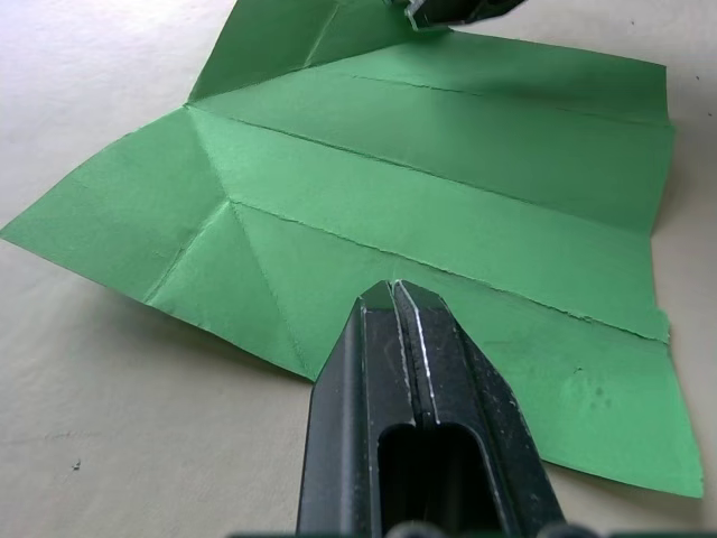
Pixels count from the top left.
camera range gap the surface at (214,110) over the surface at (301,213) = 0.02 meters
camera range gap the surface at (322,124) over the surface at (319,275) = 0.03 meters
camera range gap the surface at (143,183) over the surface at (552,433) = 0.03 meters
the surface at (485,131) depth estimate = 0.14 meters
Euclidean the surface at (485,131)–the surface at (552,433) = 0.09 meters
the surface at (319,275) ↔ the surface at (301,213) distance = 0.02 meters
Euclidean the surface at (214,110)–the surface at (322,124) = 0.03 meters
